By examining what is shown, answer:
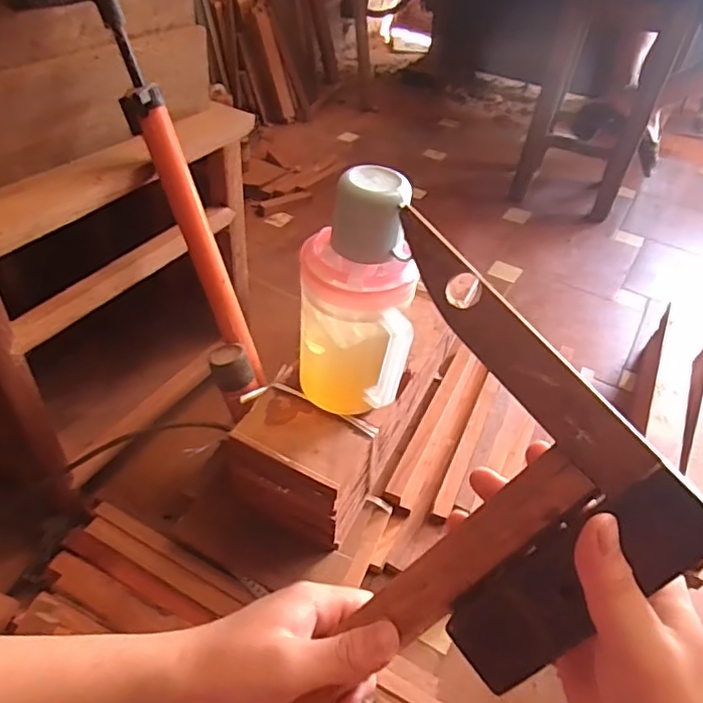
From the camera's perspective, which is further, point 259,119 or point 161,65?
point 259,119

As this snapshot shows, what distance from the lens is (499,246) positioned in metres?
1.53

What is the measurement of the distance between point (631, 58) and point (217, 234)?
1.58 meters

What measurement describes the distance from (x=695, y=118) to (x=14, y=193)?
253.3cm

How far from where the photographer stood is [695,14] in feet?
4.47

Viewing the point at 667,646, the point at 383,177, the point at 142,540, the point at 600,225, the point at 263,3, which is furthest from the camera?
the point at 263,3

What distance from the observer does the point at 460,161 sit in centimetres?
194.7

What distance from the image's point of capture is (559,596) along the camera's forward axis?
26.4 cm

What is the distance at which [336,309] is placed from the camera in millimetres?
649

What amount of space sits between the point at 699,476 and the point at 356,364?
22.08 inches

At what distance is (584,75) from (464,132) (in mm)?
446

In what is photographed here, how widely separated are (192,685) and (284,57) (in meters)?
2.15

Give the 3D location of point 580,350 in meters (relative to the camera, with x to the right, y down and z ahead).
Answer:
(0.482, -0.001, 1.223)

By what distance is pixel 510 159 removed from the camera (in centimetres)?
200.8

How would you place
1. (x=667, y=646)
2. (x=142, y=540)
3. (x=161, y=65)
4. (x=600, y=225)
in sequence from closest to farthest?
(x=667, y=646)
(x=161, y=65)
(x=142, y=540)
(x=600, y=225)

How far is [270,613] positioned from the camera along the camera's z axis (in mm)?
321

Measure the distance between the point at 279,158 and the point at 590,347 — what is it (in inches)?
44.51

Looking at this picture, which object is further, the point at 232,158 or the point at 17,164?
the point at 232,158

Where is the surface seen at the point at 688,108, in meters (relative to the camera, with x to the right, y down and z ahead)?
(1.289, -0.932, 2.236)

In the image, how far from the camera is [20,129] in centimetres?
61.8

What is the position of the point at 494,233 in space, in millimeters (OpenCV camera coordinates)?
(386, -321, 1572)

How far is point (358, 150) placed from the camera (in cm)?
198.5

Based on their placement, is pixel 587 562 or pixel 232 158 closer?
pixel 587 562
